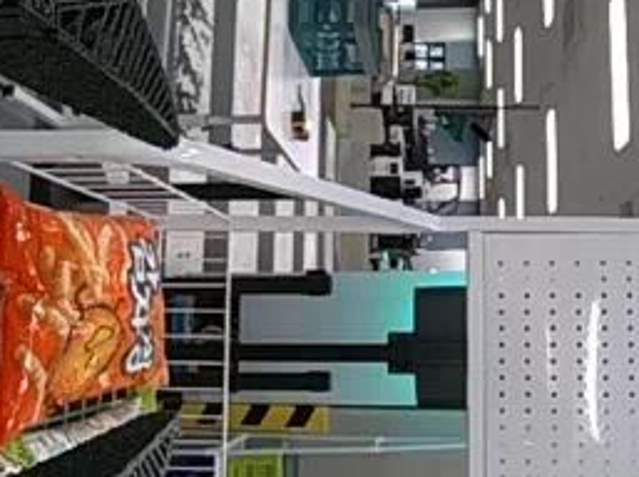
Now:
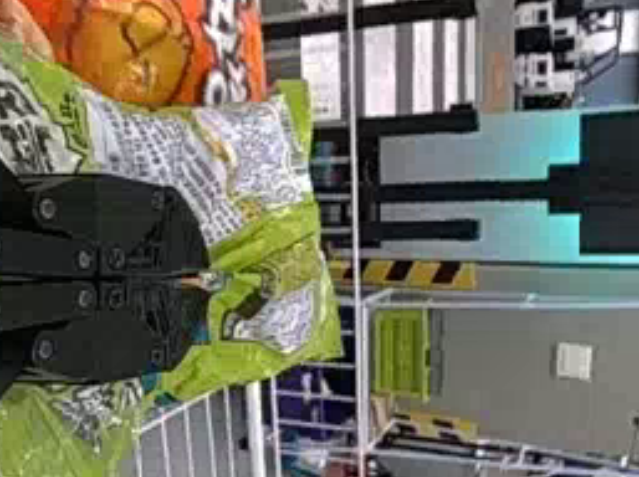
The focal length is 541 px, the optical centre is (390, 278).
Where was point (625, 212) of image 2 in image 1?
[450, 372]
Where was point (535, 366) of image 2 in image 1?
out of view
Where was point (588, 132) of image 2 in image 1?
[420, 303]
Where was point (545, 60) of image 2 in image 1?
[396, 206]
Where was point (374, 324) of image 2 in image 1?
[229, 472]
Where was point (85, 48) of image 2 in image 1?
[64, 365]
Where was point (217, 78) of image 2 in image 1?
[136, 349]
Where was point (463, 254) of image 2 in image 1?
[316, 400]
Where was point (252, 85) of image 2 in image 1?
[156, 342]
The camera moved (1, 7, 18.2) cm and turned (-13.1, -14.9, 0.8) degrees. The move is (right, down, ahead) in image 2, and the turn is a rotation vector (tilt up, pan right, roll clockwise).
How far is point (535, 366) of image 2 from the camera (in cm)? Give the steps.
In image 1: out of view, so can't triangulate
Depth by eye: about 204.1 cm
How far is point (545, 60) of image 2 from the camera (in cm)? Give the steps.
In image 1: (396, 206)
Lens distortion: small
Without the rotation = (396, 206) rotated by (13.1, 14.9, -0.8) degrees = (544, 66)
Parallax in y = 66 - 60 = 6 px, too small to triangulate
Depth by eye: about 873.9 cm
